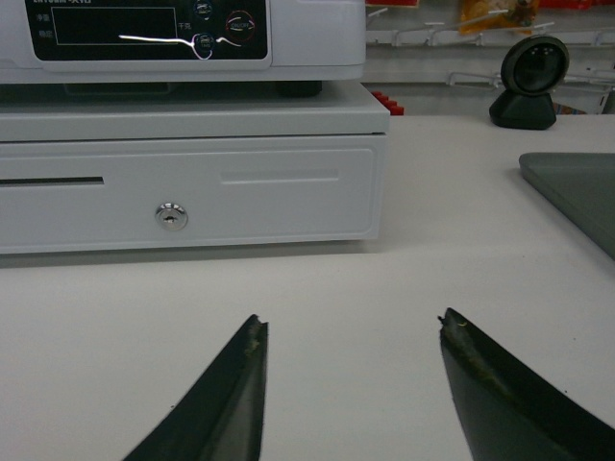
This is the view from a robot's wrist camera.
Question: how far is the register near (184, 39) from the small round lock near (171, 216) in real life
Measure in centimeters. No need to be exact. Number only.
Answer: 11

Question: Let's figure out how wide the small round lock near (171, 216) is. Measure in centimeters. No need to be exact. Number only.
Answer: 2

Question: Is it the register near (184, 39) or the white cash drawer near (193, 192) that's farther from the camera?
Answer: white cash drawer

